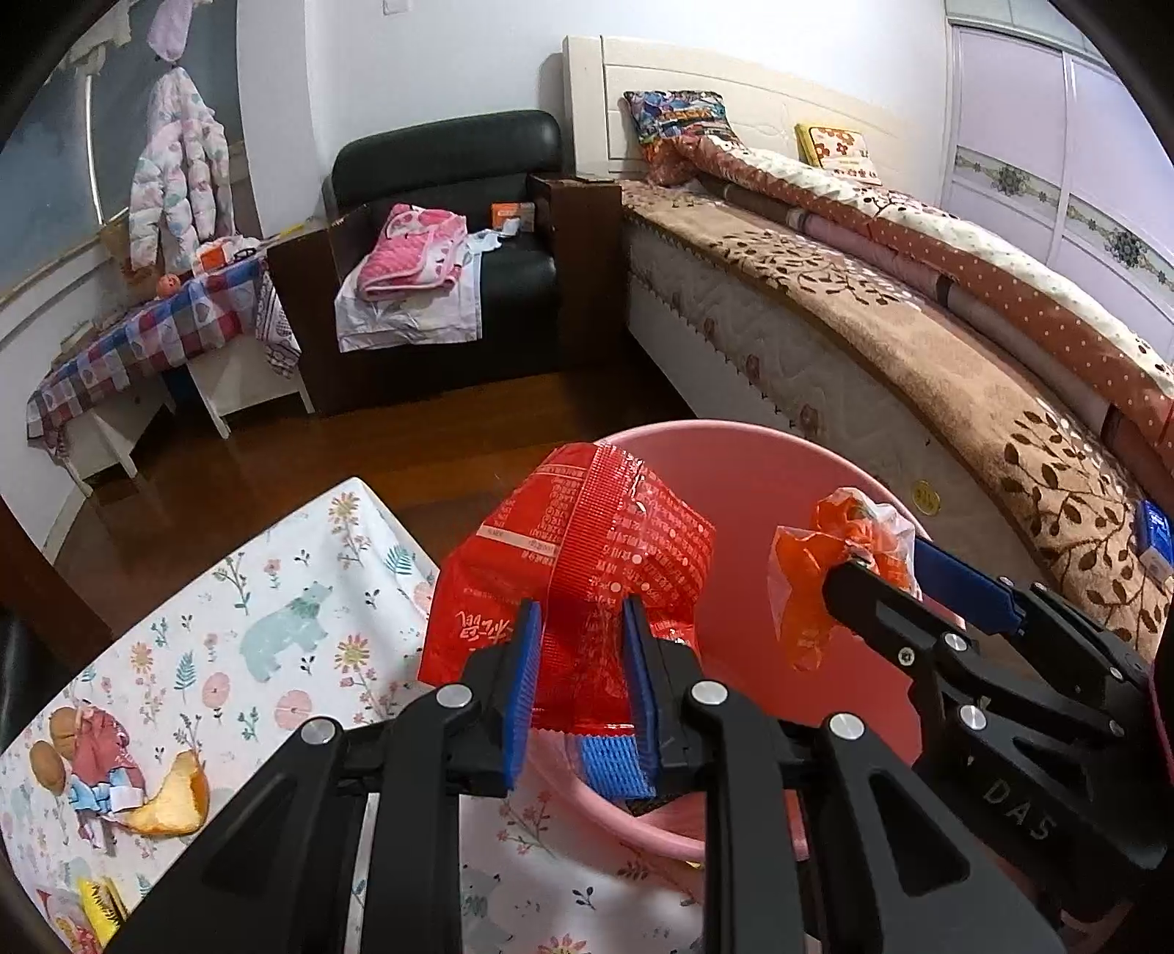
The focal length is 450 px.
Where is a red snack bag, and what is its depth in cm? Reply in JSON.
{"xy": [593, 528], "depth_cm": 12.5}
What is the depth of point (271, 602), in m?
0.207
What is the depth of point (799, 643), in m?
0.128
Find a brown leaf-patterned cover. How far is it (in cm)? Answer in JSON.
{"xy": [947, 389], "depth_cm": 34.7}
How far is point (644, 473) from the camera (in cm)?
13.5
